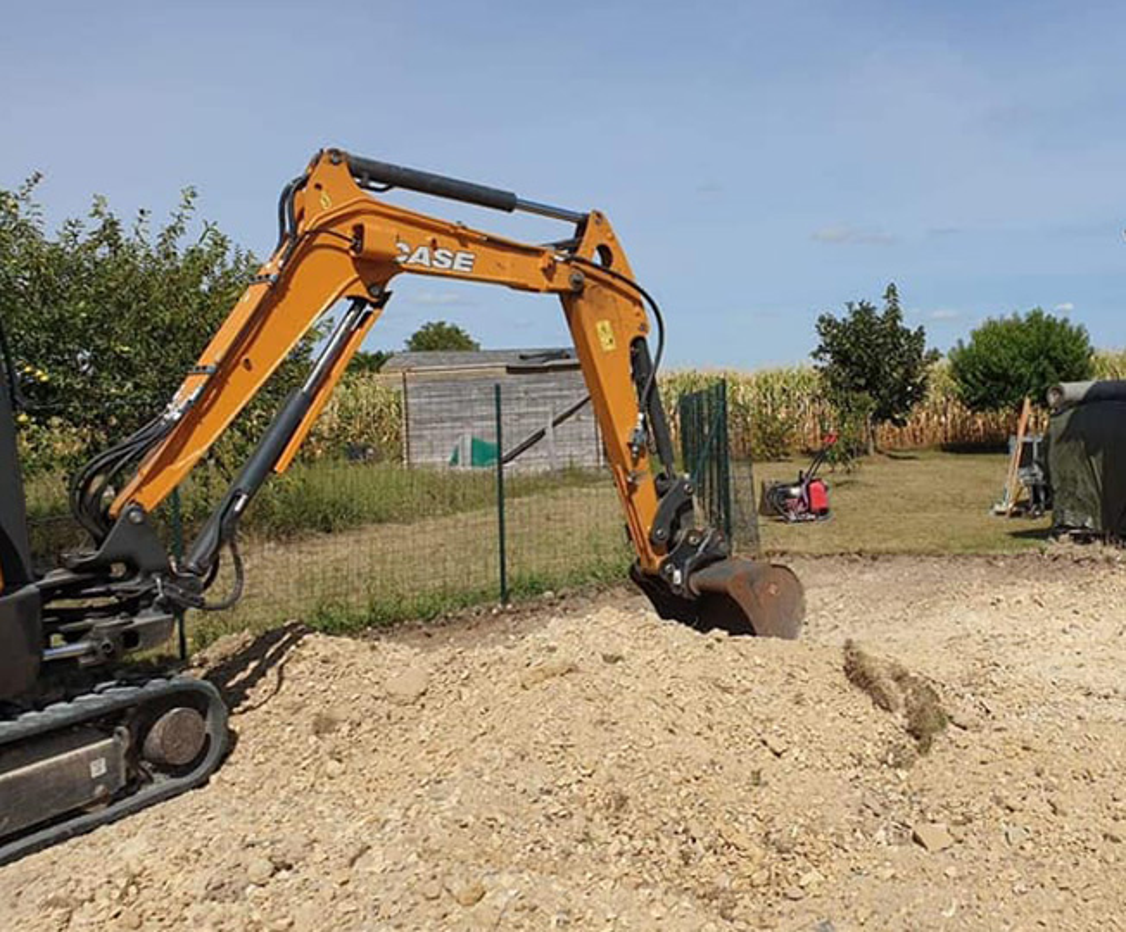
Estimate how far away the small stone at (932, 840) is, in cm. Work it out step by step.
Endpoints: (912, 838), (953, 838)
Actual size ≈ 18.1 cm
Size in the image = 953 − 912 = 41 px
Focal length ≈ 1120 px
Depth = focal length × actual size ÷ size in the image = 1120 × 18.1 ÷ 41 = 494.4 cm
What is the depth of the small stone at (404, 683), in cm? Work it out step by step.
Endpoints: (385, 686), (428, 686)
Actual size ≈ 25.0 cm
Size in the image = 428 − 385 = 43 px
Depth = focal length × actual size ÷ size in the image = 1120 × 25.0 ÷ 43 = 651.2 cm
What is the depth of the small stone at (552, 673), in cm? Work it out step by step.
Endpoints: (520, 684), (576, 664)
Actual size ≈ 33.1 cm
Size in the image = √((576 − 520)² + (684 − 664)²) = 59 px
Depth = focal length × actual size ÷ size in the image = 1120 × 33.1 ÷ 59 = 628.3 cm
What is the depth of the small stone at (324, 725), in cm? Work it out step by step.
Endpoints: (311, 724), (341, 724)
Actual size ≈ 16.6 cm
Size in the image = 341 − 311 = 30 px
Depth = focal length × actual size ÷ size in the image = 1120 × 16.6 ÷ 30 = 619.7 cm
